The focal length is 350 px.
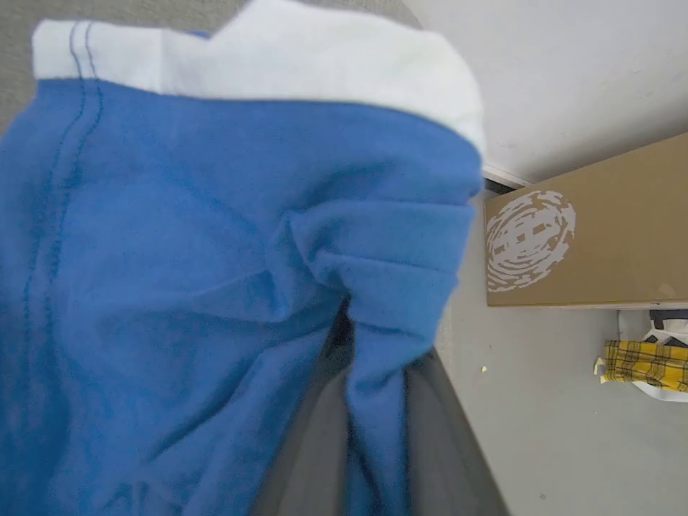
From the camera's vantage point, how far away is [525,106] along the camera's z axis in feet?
1.678

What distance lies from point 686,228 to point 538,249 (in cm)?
22.2

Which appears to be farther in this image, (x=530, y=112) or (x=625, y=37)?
(x=530, y=112)

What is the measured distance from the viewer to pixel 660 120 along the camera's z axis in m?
0.501

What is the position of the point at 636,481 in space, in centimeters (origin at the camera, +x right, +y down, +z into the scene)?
(76.2, 58.8, 83.2)

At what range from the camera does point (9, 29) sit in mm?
145

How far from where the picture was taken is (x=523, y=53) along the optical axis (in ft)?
1.349

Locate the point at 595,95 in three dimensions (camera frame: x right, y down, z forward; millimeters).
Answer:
(359, -233, 468)

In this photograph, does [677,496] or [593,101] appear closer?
[593,101]

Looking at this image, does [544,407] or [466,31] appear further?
[544,407]

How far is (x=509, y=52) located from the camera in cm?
41.4

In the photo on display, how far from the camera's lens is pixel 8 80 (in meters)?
0.142

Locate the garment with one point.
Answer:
(173, 287)

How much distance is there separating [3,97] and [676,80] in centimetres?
66.4

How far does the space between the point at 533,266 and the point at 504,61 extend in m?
0.365

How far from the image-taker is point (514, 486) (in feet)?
2.195

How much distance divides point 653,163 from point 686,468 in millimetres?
1086

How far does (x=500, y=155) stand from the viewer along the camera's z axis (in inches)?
25.80
